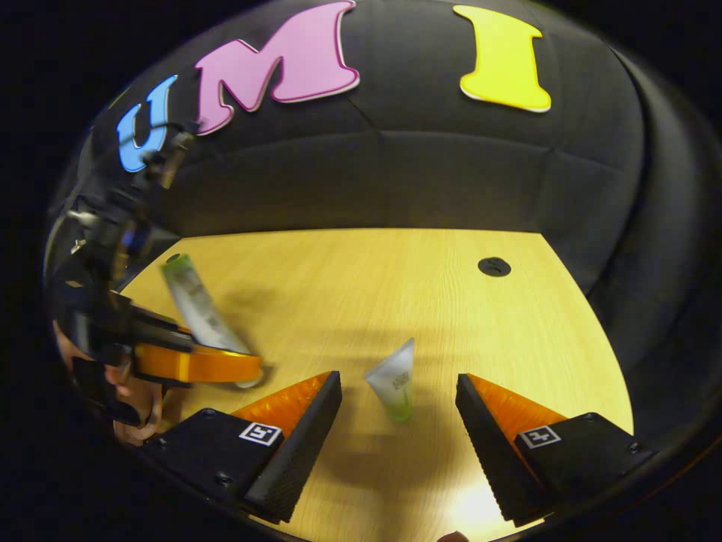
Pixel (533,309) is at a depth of 0.262 m.
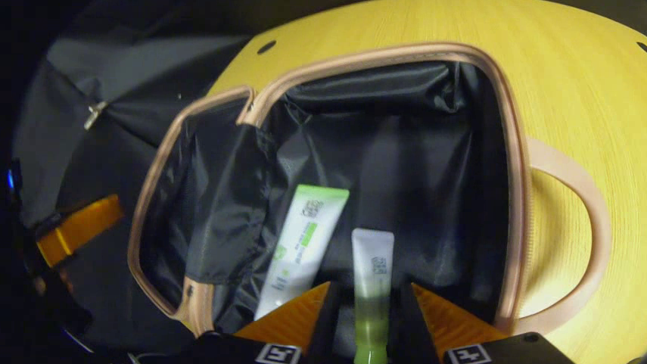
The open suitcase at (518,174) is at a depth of 0.097 m.
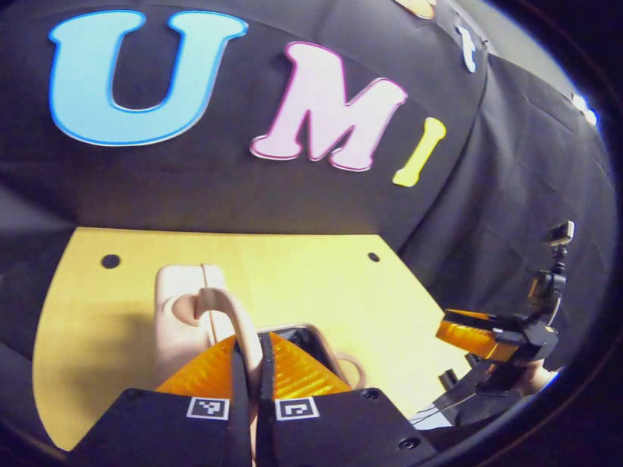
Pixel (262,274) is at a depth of 0.662 m.
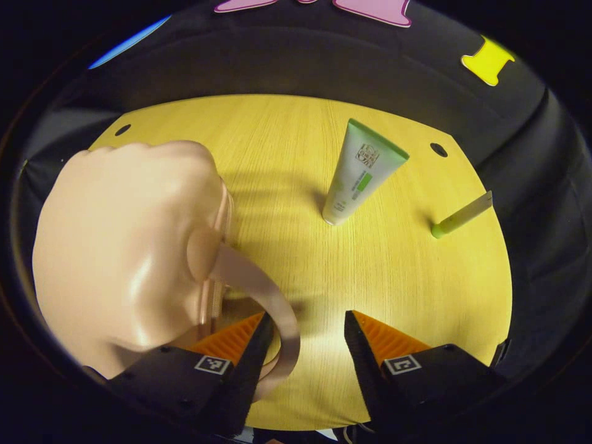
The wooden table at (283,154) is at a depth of 0.291 m.
